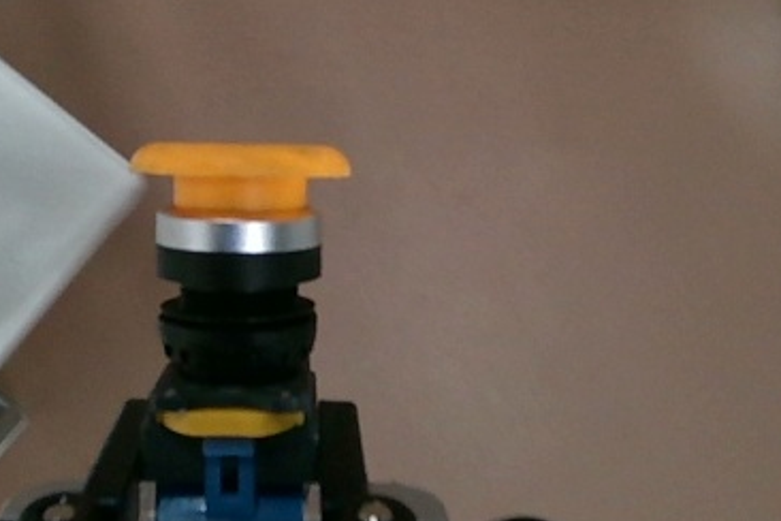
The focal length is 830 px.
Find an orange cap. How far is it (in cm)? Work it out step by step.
Location: (222, 180)
Edges: (240, 144), (240, 216)
Span in the image = 216 - 144 = 72 px
Actual span ~ 1.2 cm
Depth = focal length * actual span / span in the image = 830 * 1.2 / 72 = 13.8 cm
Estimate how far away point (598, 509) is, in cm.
50.8
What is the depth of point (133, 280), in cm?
50.5
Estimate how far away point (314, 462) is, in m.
0.13
